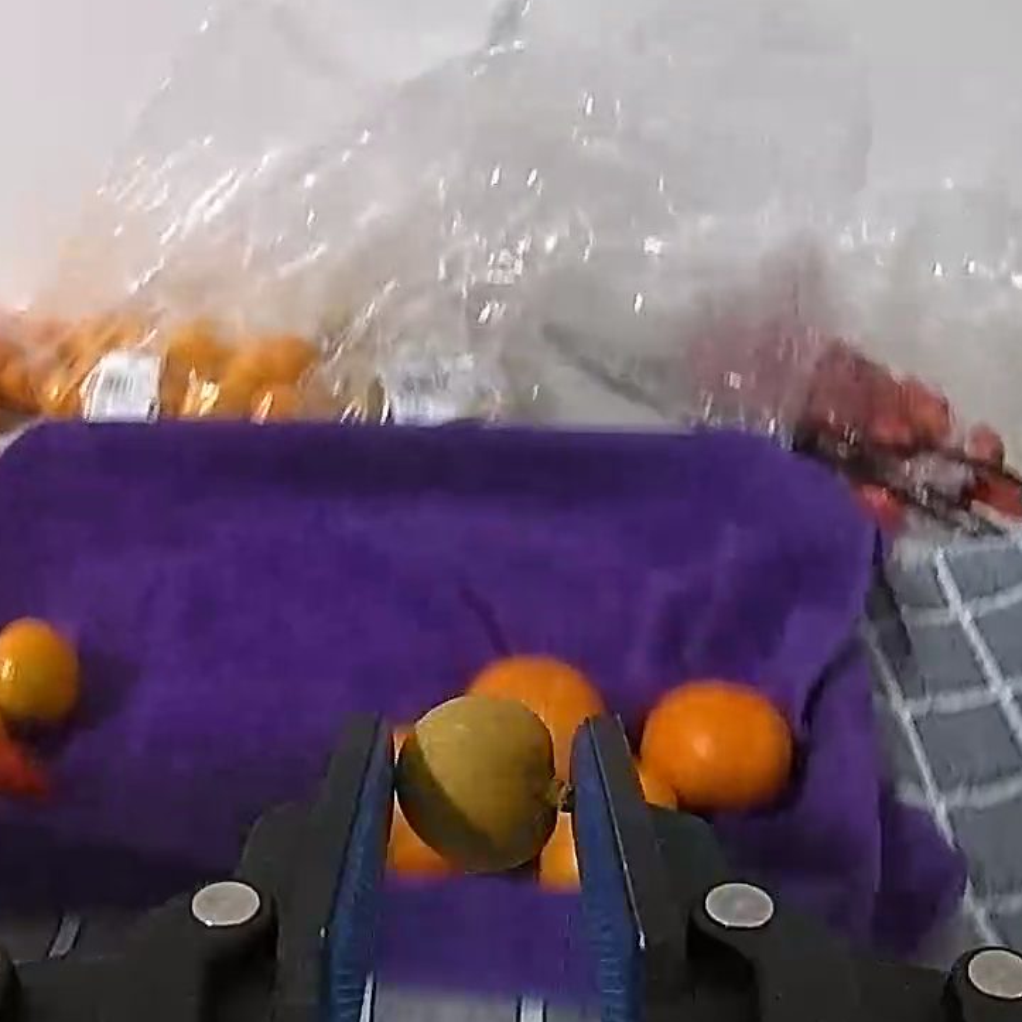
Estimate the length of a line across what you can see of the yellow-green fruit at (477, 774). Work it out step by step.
Real span ≈ 2.5 cm
Endpoints: (477, 697), (477, 871)
Span in the image = 871 - 697 = 174 px
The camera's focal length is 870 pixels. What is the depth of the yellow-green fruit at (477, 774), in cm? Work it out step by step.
Depth = focal length * real span / span in the image = 870 * 2.5 / 174 = 12.5 cm
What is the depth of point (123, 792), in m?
0.240
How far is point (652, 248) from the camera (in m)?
0.317
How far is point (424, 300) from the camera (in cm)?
37.0
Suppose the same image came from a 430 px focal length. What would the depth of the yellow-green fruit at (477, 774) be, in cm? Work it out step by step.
Depth = focal length * real span / span in the image = 430 * 2.5 / 174 = 6.2 cm
